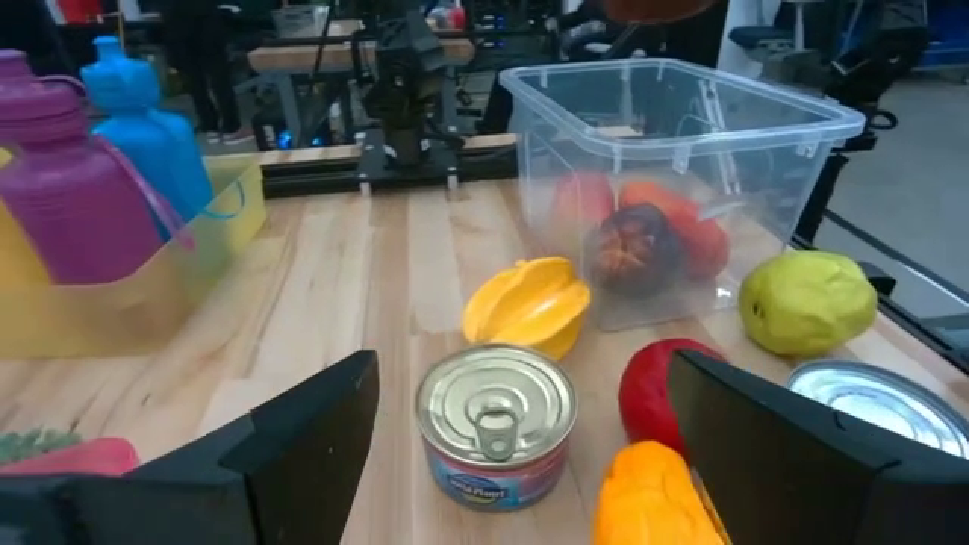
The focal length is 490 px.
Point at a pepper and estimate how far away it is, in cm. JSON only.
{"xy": [651, 512], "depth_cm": 19.9}
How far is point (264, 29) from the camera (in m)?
3.601
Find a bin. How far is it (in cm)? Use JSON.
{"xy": [641, 143], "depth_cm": 28.2}
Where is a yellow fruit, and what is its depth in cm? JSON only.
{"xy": [809, 297], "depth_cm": 30.4}
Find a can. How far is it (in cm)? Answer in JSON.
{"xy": [495, 394], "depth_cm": 26.3}
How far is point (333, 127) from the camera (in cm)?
278.3
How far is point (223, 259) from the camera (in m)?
0.448
